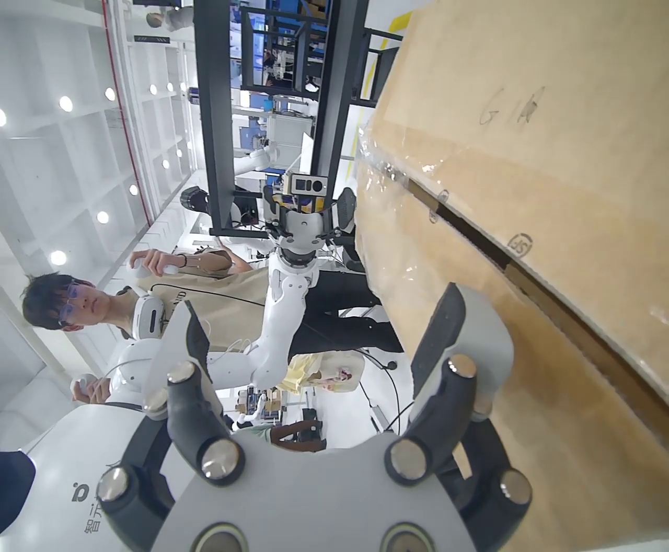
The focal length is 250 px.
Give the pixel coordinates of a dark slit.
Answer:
(470, 229)

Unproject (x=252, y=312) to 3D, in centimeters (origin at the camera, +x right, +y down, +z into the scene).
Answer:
(-26.3, 12.4, 85.2)

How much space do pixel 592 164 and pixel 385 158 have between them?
0.165 meters

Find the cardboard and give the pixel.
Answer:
[523,171]

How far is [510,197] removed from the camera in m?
0.112

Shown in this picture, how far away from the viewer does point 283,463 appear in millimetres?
61

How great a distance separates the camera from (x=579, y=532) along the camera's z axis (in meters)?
0.082

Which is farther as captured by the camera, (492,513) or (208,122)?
(208,122)

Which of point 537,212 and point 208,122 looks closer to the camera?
point 537,212

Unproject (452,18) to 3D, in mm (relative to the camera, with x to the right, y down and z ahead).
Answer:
(81, -172, 151)

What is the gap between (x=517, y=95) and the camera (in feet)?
0.361

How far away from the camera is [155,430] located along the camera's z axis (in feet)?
0.236

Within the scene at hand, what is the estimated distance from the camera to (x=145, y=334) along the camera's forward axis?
83.7cm

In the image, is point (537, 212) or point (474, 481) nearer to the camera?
point (474, 481)

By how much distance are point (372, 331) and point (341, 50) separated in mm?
898

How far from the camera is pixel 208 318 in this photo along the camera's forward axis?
0.861 m

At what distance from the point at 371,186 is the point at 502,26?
15.4cm

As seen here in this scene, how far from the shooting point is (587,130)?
84mm

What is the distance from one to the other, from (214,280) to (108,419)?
0.588m
